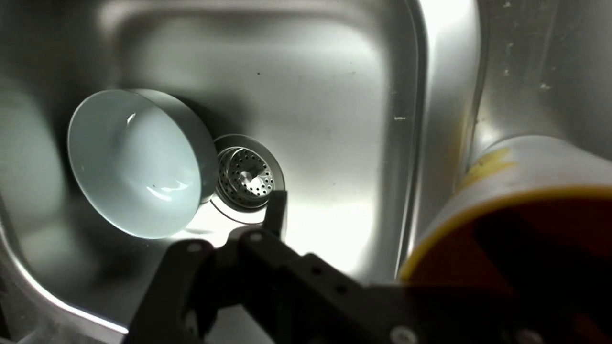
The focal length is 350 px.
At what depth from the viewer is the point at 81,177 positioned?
0.439 meters

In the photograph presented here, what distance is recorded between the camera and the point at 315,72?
1.180 ft

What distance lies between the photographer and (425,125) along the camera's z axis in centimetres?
19.7

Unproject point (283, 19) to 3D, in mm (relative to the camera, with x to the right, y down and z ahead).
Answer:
(-25, -154, 350)

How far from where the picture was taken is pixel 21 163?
0.401 metres

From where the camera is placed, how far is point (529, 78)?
0.293 m

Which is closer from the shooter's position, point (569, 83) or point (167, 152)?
point (569, 83)

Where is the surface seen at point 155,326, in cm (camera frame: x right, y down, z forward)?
(-3.4, 3.4, 7.9)

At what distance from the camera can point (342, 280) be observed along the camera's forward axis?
0.292ft

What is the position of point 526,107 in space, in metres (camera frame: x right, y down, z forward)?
(0.186, -0.056, 0.300)

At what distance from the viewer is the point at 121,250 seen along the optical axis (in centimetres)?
46.0

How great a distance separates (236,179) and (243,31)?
174 millimetres

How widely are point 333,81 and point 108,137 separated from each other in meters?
0.304

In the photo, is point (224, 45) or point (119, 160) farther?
point (119, 160)

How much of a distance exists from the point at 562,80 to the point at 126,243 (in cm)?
51.1

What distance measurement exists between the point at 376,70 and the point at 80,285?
1.329 ft

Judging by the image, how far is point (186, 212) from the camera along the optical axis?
43.5cm

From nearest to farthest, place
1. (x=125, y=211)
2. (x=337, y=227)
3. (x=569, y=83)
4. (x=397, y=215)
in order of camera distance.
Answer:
(x=569, y=83)
(x=397, y=215)
(x=337, y=227)
(x=125, y=211)

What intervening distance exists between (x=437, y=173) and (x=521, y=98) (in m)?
0.158

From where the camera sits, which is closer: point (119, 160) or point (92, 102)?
point (92, 102)

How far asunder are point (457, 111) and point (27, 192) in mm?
464

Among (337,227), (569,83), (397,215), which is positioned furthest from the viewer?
(337,227)

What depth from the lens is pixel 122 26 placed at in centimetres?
41.2
